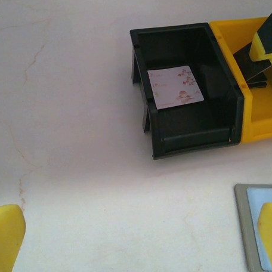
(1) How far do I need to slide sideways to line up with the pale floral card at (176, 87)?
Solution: It's 5.9 centimetres right.
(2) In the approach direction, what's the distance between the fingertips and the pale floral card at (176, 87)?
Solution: The pale floral card at (176, 87) is 29.7 centimetres ahead.
